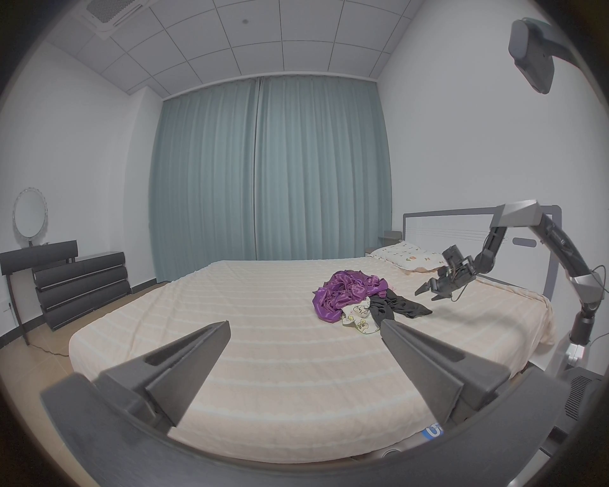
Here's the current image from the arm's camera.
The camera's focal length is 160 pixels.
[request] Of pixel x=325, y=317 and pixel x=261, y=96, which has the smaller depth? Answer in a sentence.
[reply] The closer one is pixel x=325, y=317.
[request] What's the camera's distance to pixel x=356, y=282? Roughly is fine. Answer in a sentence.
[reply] Its depth is about 0.7 meters.
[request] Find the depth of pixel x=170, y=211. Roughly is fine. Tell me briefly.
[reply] 1.8 meters or so.
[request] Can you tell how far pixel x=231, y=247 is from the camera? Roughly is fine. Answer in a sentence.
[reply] Pixel x=231, y=247 sits about 1.9 meters away.
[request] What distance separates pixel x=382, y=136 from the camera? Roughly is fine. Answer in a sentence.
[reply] I'd say 1.8 meters.
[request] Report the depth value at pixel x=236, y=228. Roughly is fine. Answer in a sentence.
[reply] I'd say 1.9 meters.
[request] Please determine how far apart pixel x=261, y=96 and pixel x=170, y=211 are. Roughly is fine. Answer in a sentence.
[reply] My estimate is 2.0 meters.
